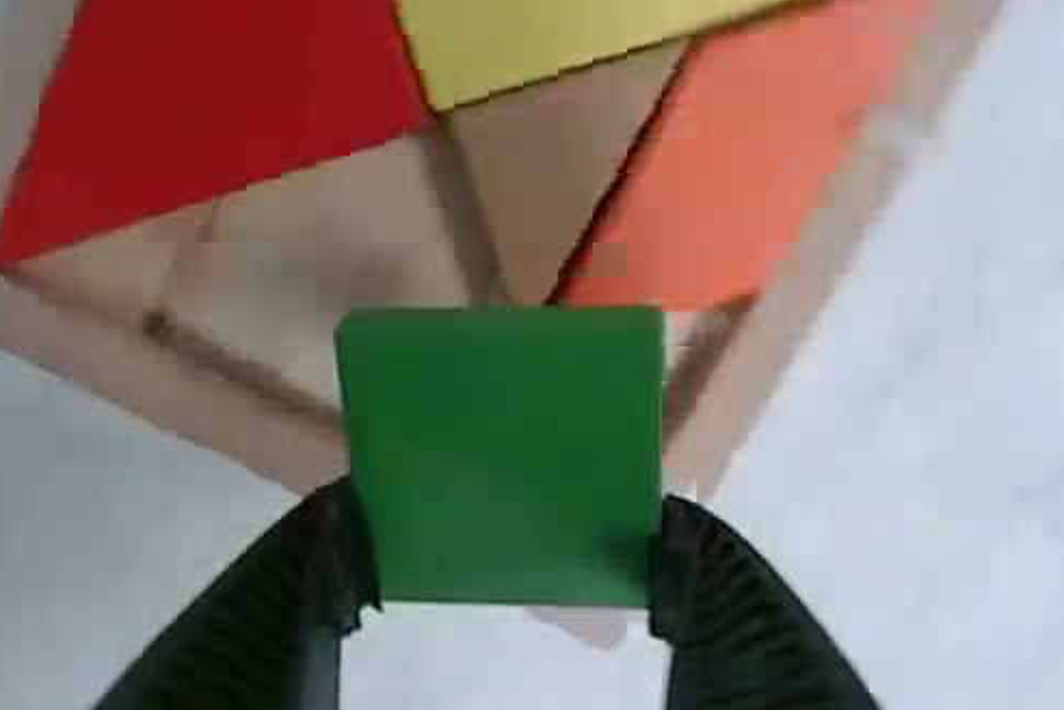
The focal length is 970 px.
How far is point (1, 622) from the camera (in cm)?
16.3
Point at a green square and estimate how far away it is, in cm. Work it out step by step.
Position in the image: (500, 425)
Opposite edges: (351, 457), (660, 457)
Size in the image = 660 − 351 = 309 px
Physical size ≈ 3.6 cm
Distance from the camera = focal length × physical size ÷ size in the image = 970 × 3.6 ÷ 309 = 11.3 cm
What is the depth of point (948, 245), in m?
0.148
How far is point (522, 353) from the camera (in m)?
0.106
